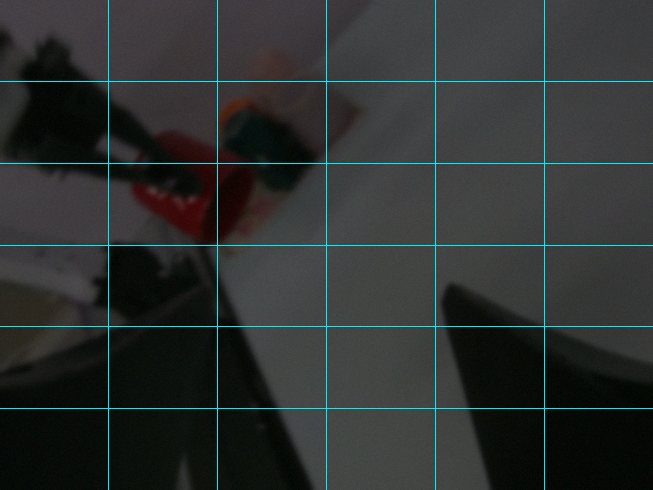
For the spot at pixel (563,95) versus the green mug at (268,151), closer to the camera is the spot at pixel (563,95).
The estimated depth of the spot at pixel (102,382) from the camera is 3.1 inches.
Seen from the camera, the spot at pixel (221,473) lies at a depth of 17.3 inches.
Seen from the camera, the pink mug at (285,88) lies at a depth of 21.9 inches.
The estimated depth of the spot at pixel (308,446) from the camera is 15.6 inches.
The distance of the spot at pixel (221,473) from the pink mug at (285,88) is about 19.3 inches.
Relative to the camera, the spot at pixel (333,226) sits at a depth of 20.2 inches.
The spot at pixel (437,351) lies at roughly 14.3 inches from the camera.
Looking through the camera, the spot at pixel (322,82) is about 21.2 inches away.
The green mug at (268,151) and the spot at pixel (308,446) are 14.5 inches apart.
